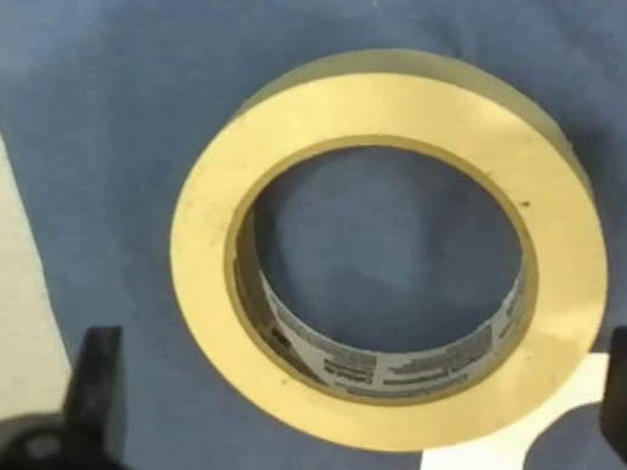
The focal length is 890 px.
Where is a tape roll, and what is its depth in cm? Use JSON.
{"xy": [408, 99], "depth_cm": 20.5}
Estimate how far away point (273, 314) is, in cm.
27.2
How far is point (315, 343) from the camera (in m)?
0.274
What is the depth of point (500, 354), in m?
0.241
